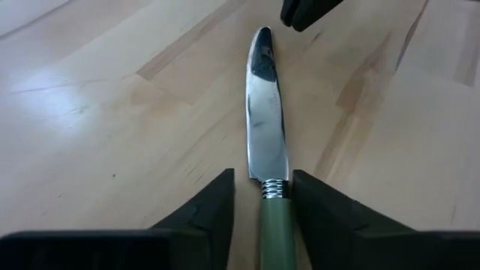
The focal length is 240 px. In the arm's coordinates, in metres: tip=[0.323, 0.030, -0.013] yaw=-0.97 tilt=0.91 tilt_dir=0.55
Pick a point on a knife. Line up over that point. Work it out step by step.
Knife: at (265, 130)
Where the gripper would land: (264, 179)
Gap right in the picture ≈ 0.001 m
Gap up in the picture ≈ 0.023 m
Picture right, in the arm's axes = (cos(yaw), sin(yaw)) = (cos(-0.97), sin(-0.97)) = (0.565, -0.825)
Picture up, in the arm's axes = (-sin(yaw), cos(yaw)) = (0.825, 0.565)
Move = gap right × picture right + gap up × picture up = 0.001 × (0.565, -0.825) + 0.023 × (0.825, 0.565) = (0.020, 0.012) m
Goal = tip + move = (0.323, 0.030) + (0.020, 0.012) = (0.343, 0.042) m
Distance to move = √(0.020² + 0.012²) = 0.023 m
Already lined up (within 0.02 m)? 0.023 ≥ 0.02, so no
